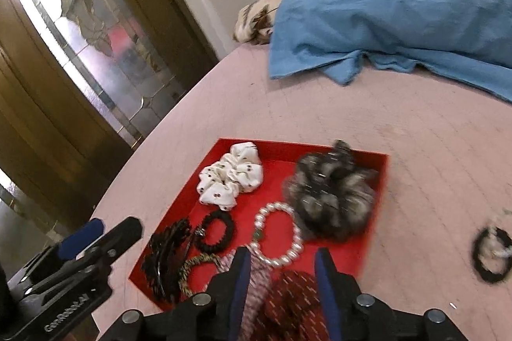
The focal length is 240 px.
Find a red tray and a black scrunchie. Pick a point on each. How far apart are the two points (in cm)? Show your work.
Red tray: pixel (279, 156), depth ≈ 30.9 cm
Black scrunchie: pixel (218, 215), depth ≈ 28.6 cm
Gap in the image plane ≈ 10.5 cm
Depth gap = 30.9 − 28.6 = 2.3 cm
Total distance = √(gap in the image plane² + depth gap²) = √(10.5² + 2.3²) = 10.7 cm
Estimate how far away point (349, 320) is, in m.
0.068
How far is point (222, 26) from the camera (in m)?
0.931
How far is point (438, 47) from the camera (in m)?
0.302
